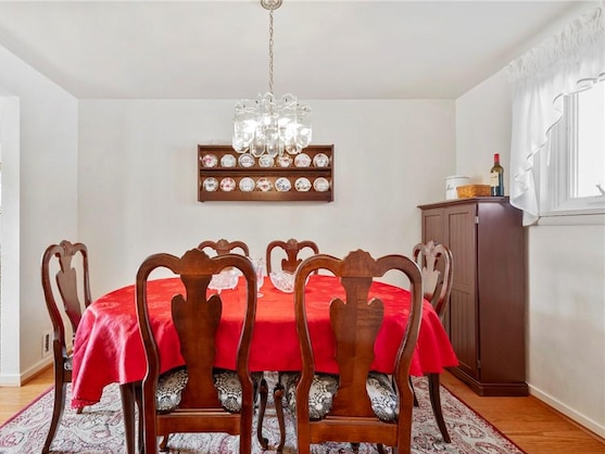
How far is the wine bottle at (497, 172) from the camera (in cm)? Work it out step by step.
Edge pixels: (496, 152), (497, 196)
Real span ≈ 33.1 cm
Apparent span = √((497 - 496)² + (196 - 152)²) = 44 px
Focal length ≈ 340 px
Distance = focal length × real span / apparent span = 340 × 33.1 / 44 = 255.8 cm
